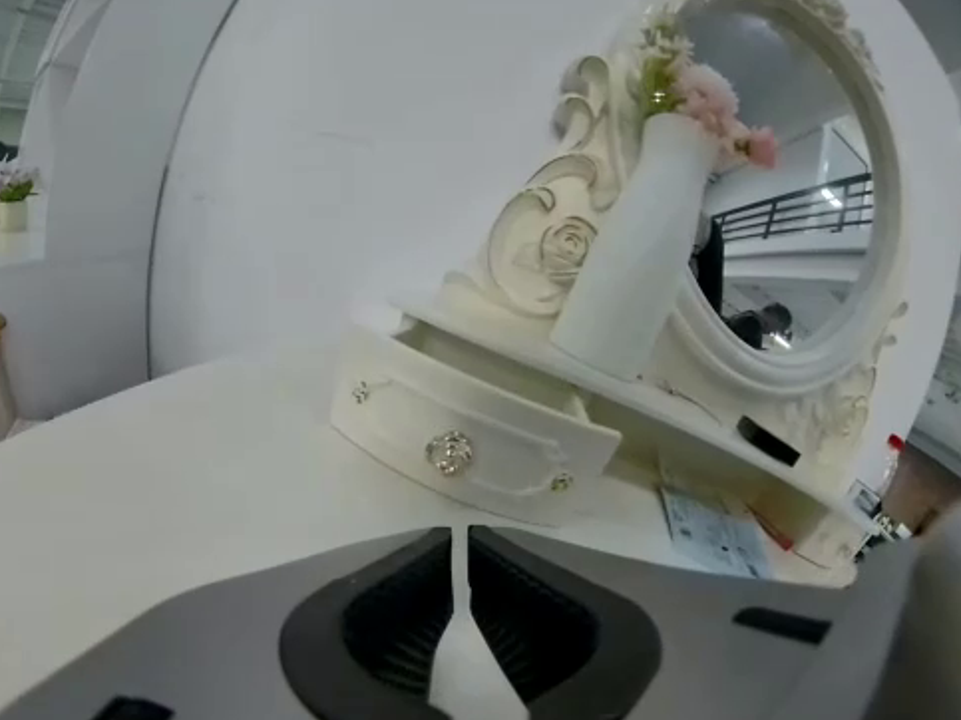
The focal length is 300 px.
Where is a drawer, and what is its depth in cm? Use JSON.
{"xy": [474, 426], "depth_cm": 15.8}
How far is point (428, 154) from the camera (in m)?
0.302
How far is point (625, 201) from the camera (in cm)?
21.6
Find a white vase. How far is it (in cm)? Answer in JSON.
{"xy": [619, 301], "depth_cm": 21.8}
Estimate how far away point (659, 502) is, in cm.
25.6
